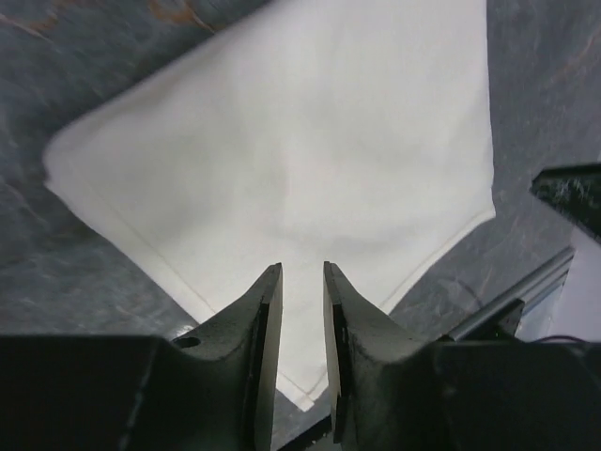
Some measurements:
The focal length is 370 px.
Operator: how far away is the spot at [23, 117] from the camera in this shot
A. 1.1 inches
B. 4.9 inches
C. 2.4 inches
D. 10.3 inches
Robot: B.
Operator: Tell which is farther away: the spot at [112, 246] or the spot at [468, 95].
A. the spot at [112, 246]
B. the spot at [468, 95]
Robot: B.
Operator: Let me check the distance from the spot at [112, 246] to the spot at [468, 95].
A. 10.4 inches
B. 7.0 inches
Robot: A.
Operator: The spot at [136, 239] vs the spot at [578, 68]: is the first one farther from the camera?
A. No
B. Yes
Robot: A.
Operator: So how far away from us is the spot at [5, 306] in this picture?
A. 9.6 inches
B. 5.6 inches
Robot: B.
